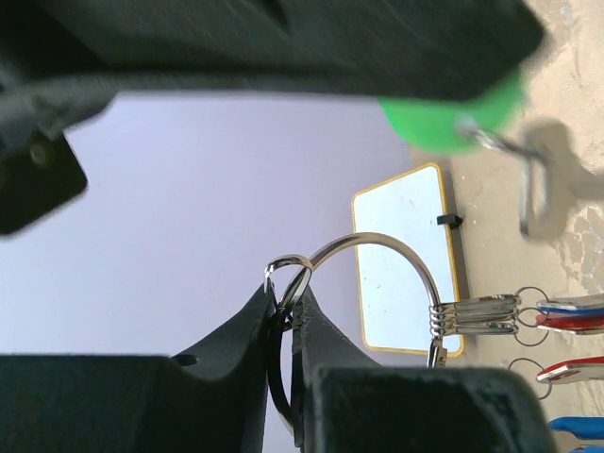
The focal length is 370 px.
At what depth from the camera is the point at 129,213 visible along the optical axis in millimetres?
756

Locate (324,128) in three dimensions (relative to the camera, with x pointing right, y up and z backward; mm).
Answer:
(39, 226, -824)

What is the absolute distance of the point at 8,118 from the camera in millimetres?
80

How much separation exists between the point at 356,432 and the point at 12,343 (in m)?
0.888

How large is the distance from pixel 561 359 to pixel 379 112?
629 millimetres

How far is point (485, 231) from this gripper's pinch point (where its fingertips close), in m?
0.421

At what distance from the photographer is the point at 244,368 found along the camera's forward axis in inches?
2.67

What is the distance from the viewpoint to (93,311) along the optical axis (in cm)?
70.3

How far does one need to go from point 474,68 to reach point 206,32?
0.041 m

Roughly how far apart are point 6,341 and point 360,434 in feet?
2.940

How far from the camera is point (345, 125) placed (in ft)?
2.716

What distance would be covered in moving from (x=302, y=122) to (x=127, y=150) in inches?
15.31

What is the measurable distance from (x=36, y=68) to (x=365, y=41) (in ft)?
0.178

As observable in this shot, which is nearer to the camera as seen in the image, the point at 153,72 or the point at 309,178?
the point at 153,72

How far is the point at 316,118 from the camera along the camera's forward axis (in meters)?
0.831

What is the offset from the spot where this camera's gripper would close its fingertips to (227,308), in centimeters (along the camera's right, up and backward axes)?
(-14.3, -12.6, -55.7)

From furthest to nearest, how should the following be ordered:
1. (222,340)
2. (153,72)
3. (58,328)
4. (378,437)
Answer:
(58,328)
(222,340)
(153,72)
(378,437)

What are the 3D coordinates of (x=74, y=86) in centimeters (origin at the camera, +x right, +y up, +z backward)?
(-4.0, 2.5, -6.2)

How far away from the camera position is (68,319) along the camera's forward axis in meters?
0.699

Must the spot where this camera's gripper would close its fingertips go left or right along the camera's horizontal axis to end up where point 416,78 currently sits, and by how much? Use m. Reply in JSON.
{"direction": "right", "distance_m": 0.024}

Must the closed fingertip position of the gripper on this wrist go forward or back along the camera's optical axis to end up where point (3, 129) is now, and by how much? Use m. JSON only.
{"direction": "back", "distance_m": 0.062}

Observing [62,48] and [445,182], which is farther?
[445,182]

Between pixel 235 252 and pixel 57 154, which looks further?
pixel 235 252

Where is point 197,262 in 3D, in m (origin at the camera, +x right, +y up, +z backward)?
(-0.217, -0.066, -0.730)

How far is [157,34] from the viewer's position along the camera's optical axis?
0.198 feet

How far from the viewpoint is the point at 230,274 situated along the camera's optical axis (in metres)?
0.723

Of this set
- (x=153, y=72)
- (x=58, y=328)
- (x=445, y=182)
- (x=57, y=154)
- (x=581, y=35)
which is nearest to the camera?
(x=153, y=72)
